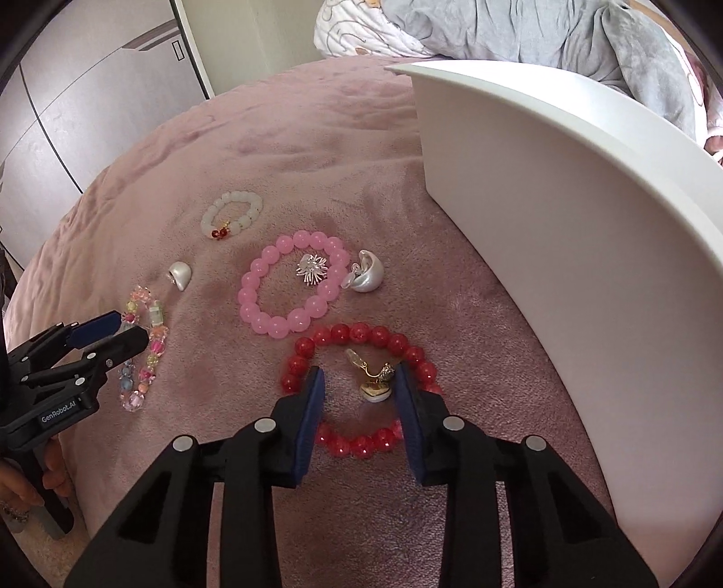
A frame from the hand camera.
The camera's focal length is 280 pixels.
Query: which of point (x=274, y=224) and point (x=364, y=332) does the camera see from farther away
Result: point (x=274, y=224)
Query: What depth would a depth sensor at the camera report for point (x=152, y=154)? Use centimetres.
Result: about 32.6 cm
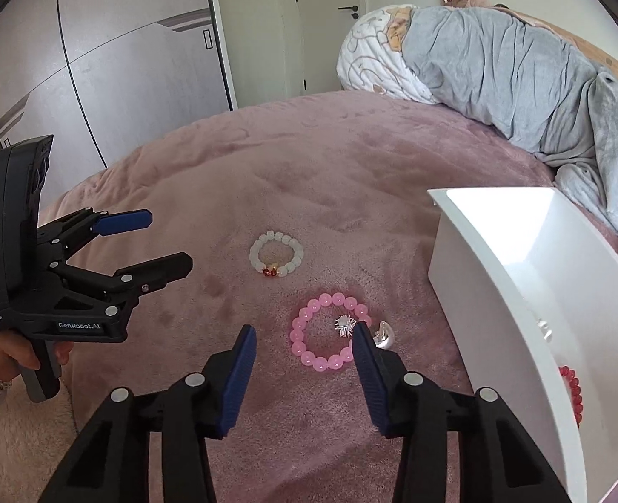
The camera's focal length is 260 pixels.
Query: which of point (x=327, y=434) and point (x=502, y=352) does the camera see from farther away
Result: point (x=327, y=434)
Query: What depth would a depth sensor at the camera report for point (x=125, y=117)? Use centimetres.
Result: about 114.6 cm
